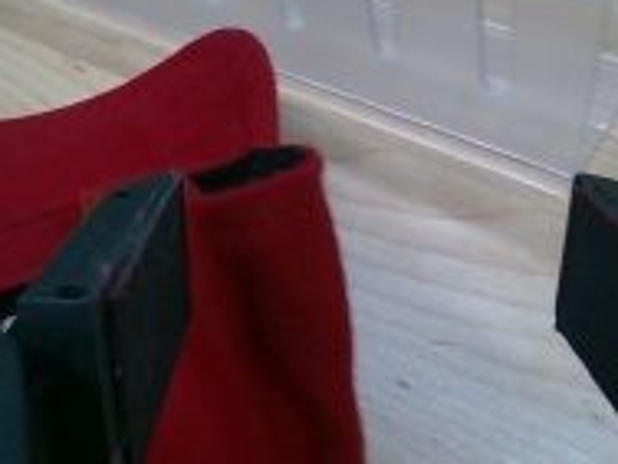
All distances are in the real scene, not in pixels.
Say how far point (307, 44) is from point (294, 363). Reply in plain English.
Roughly 6 inches.

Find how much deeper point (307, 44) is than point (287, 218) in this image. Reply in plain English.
Just about 5 inches.

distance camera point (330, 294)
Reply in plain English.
The depth is 6 inches.

